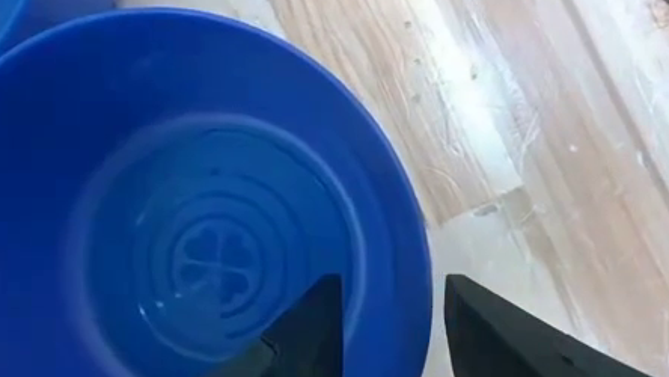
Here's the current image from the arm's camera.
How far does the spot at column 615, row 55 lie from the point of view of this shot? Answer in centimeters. Looks like 13.6 centimeters.
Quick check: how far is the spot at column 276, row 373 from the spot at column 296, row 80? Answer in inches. 2.6 inches or so.
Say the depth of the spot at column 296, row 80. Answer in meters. Depth: 0.110 meters.
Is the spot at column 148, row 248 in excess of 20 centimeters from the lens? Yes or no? No.
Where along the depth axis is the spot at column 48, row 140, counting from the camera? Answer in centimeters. Roughly 11.8 centimeters from the viewpoint.
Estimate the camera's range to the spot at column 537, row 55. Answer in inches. Roughly 5.4 inches.
